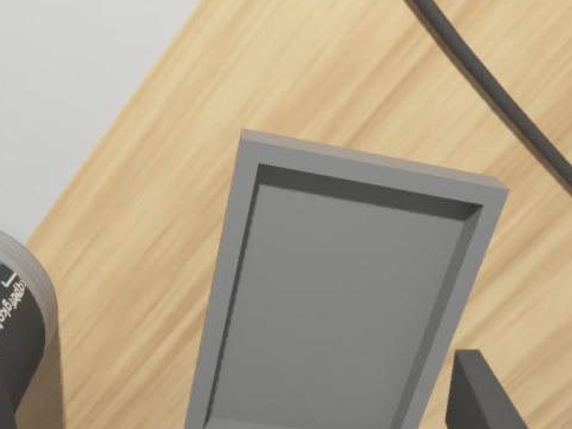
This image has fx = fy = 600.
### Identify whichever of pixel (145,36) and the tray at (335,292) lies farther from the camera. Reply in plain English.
Between pixel (145,36) and the tray at (335,292), the object deeper in the scene is the tray at (335,292).

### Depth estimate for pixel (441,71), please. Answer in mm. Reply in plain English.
In this image, the depth of pixel (441,71) is roughly 188 millimetres.

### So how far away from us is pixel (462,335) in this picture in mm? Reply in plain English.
Pixel (462,335) has a depth from the camera of 229 millimetres.

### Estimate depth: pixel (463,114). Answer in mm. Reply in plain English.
From the viewpoint of this photo, pixel (463,114) is 194 millimetres away.

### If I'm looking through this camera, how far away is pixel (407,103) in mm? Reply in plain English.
From the look of it, pixel (407,103) is 192 millimetres from the camera.

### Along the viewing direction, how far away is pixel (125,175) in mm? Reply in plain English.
Pixel (125,175) appears at a camera distance of 196 millimetres.

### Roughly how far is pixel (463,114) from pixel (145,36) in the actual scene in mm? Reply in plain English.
The actual distance between pixel (463,114) and pixel (145,36) is close to 102 millimetres.

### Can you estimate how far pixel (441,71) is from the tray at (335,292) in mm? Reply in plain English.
Straight-line distance, the tray at (335,292) to pixel (441,71): 83 millimetres.

